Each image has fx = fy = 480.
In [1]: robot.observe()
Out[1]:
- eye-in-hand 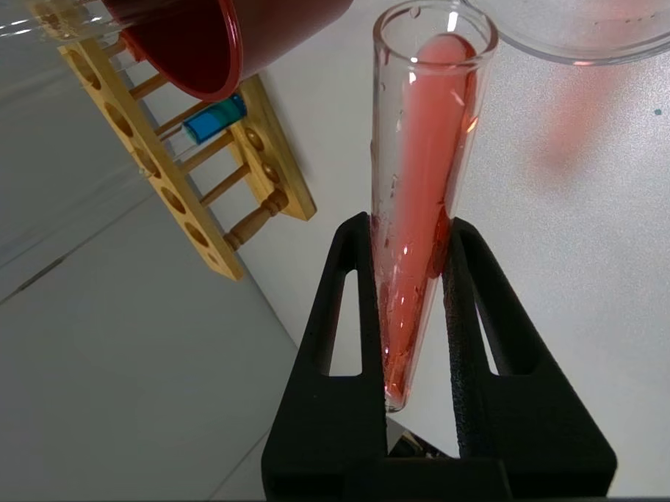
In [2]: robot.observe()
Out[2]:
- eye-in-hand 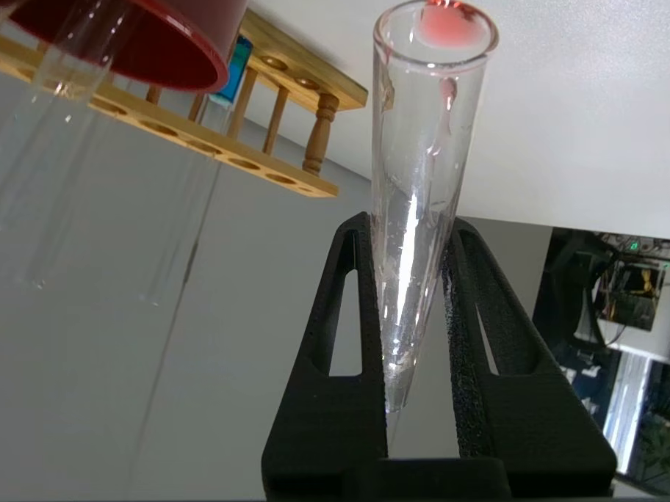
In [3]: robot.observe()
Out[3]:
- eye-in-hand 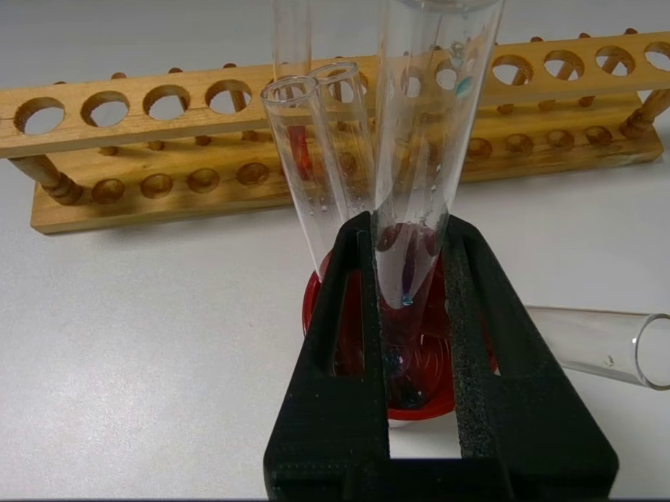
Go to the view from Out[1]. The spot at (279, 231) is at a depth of 47.2 centimetres.
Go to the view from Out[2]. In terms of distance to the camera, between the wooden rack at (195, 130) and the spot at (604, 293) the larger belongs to the spot at (604, 293).
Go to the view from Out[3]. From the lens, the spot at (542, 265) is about 29.2 centimetres away.
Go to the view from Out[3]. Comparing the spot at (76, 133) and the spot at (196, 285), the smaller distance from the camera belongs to the spot at (76, 133).
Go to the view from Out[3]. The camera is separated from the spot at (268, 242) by 30.2 centimetres.
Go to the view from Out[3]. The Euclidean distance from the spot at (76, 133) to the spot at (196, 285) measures 10.5 centimetres.
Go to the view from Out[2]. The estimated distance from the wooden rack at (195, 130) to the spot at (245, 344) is 36.7 centimetres.
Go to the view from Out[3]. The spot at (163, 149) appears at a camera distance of 31.4 centimetres.
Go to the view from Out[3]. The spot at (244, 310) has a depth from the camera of 28.4 centimetres.
